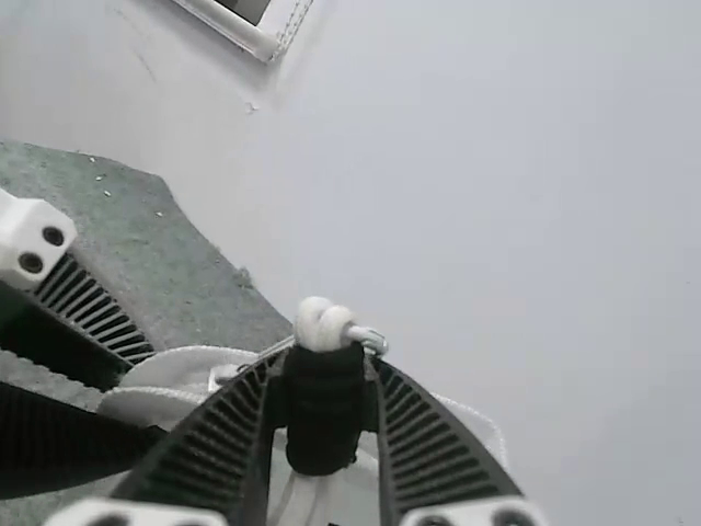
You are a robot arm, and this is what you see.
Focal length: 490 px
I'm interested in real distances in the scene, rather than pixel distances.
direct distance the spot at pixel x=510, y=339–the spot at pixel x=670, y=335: 5.5 inches
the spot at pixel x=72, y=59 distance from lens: 29.8 inches
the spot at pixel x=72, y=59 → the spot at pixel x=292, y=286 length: 20.3 inches
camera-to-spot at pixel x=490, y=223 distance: 20.0 inches
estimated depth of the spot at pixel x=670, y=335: 17.6 inches
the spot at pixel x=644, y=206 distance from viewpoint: 17.8 inches
